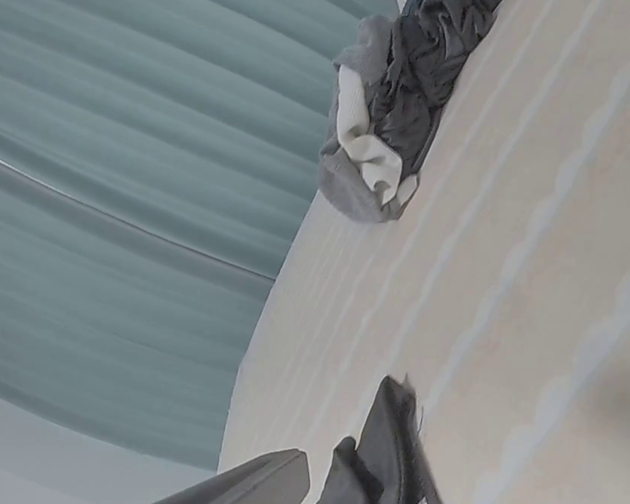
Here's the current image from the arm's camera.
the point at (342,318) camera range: 18.1 inches
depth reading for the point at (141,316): 80.9 inches
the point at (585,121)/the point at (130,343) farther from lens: the point at (130,343)
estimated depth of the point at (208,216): 71.5 inches
